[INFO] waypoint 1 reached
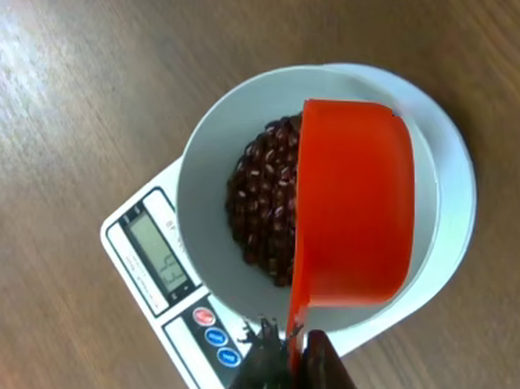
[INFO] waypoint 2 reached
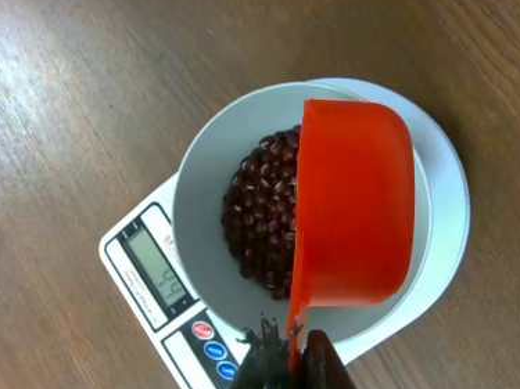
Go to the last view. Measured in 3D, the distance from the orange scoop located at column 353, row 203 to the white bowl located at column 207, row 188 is 0.151 metres.
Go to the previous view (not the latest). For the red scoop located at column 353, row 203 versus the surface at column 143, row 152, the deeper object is the surface at column 143, row 152.
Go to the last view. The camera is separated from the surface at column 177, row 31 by 0.318 metres.
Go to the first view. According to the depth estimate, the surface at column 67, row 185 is 0.339 metres from the camera.
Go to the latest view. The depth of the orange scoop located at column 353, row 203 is 0.097 metres.
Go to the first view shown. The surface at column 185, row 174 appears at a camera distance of 0.220 metres.
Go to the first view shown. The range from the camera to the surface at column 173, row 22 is 0.314 metres.
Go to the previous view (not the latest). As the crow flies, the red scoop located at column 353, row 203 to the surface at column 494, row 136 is 0.198 metres.
